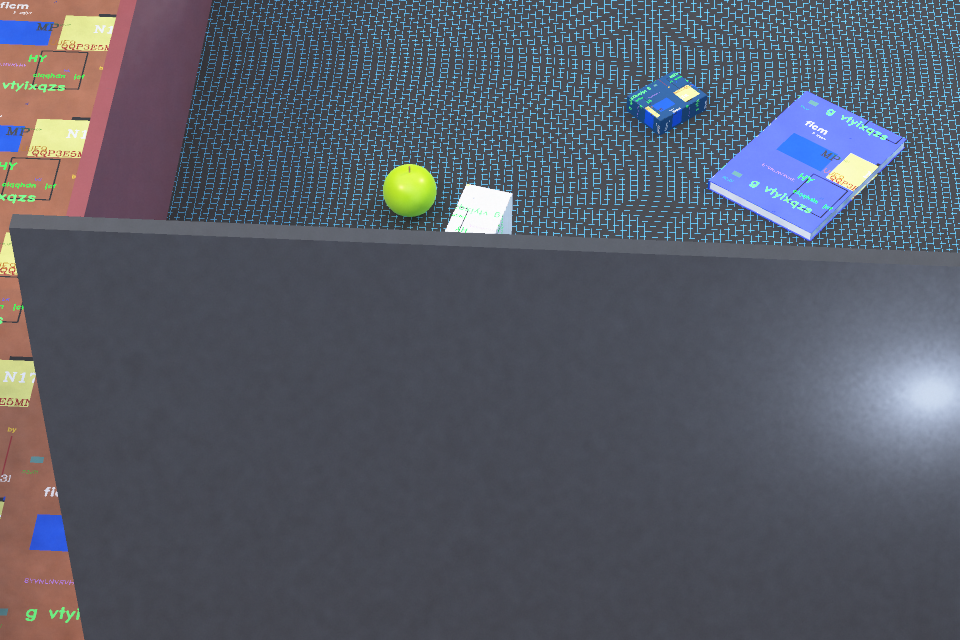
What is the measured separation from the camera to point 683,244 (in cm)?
235.7

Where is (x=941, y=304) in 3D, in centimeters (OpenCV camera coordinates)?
(45.8, -1.5, 237.6)

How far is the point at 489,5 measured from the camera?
3522 mm

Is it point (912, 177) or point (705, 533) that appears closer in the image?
point (705, 533)

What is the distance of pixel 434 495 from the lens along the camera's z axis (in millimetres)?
2626

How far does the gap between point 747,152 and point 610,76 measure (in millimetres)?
255

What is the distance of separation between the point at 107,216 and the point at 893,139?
3.729 feet

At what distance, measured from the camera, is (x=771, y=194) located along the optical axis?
3.216 m

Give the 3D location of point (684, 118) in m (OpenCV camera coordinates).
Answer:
(0.285, -0.281, 3.337)

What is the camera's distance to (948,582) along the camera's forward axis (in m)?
2.688

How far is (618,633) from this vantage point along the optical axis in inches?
109.71

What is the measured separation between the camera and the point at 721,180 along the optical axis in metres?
3.235

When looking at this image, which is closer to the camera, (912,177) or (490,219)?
(490,219)

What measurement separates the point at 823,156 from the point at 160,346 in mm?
1155

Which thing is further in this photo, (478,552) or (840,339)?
(478,552)

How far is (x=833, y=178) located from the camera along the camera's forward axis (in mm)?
3239

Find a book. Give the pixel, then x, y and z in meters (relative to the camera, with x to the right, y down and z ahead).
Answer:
(807, 165), at (0.446, -0.210, 3.257)

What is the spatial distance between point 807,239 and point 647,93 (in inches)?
13.14
